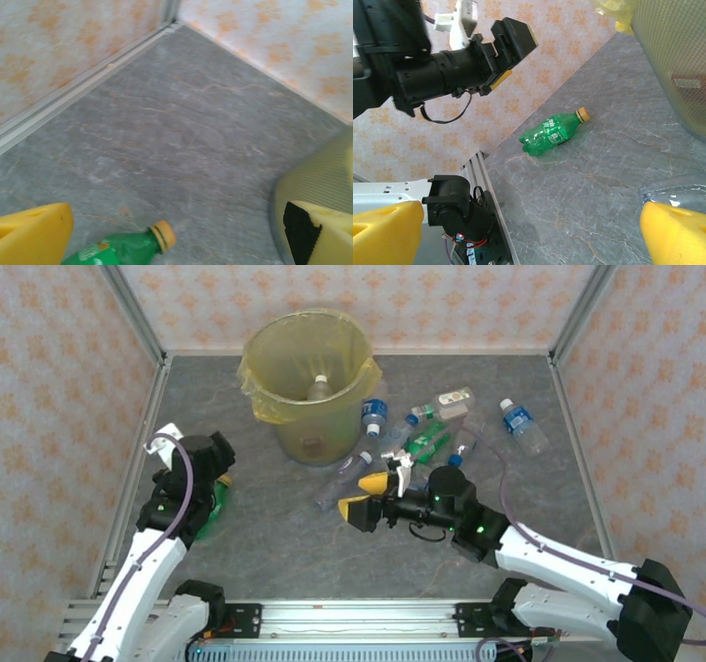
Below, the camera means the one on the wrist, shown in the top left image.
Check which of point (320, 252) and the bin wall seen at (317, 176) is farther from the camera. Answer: It would be the bin wall seen at (317, 176).
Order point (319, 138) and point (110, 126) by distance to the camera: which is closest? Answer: Point (110, 126) is nearer.
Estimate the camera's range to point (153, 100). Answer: I'd estimate 384 mm.
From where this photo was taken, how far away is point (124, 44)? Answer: About 501 mm.
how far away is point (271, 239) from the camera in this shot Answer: About 301 mm.
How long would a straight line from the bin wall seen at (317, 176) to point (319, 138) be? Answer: The distance is about 232 mm.
